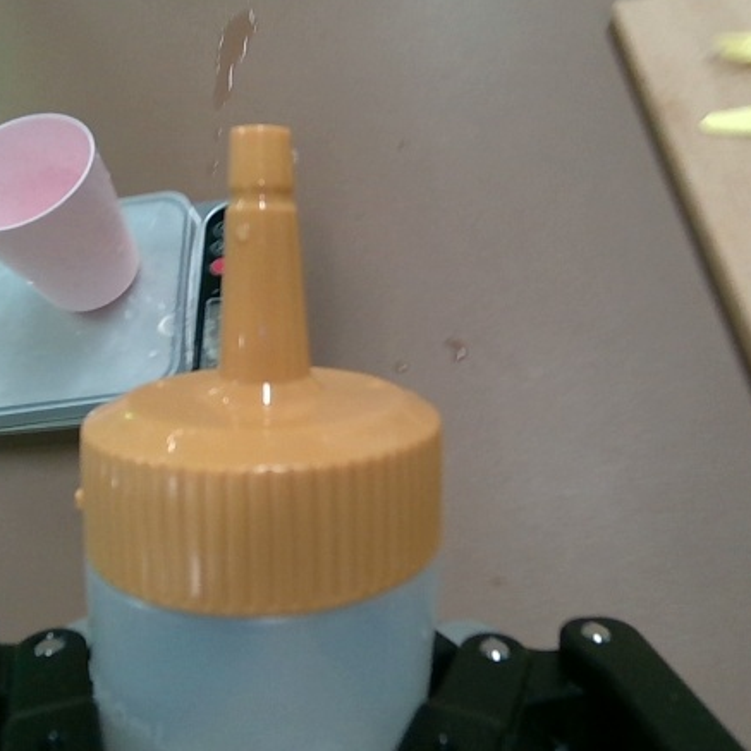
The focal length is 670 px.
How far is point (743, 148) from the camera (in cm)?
38.4
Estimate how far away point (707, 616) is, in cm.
28.3
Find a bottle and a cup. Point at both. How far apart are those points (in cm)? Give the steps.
Bottle: pixel (260, 492), depth ≈ 7.7 cm
Cup: pixel (28, 188), depth ≈ 34.7 cm
Difference in the image plane ≈ 18.3 cm
Depth difference = 34.7 − 7.7 = 27.0 cm
Straight-line distance = √(difference in the image plane² + depth difference²) = √(18.3² + 27.0²) = 32.6 cm
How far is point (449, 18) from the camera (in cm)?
51.2
